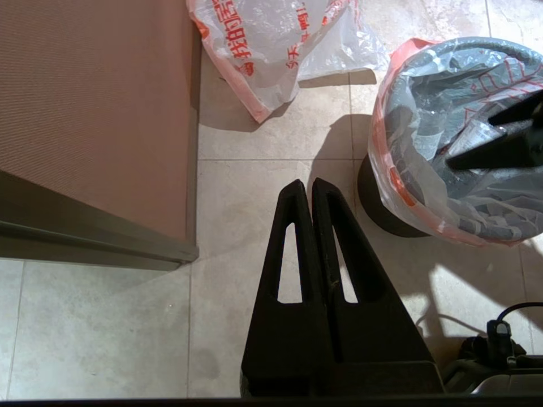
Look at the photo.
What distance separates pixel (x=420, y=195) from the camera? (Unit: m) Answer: Close to 0.397 m.
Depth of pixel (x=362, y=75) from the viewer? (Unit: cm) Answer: 79.3 cm from the camera.
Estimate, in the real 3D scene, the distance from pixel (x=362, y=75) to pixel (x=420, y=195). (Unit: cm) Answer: That's roughly 47.8 cm.
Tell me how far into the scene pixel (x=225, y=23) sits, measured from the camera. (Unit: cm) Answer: 52.1 cm.
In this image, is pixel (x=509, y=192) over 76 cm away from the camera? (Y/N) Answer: N
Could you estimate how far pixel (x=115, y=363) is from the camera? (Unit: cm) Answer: 65.1 cm, roughly.
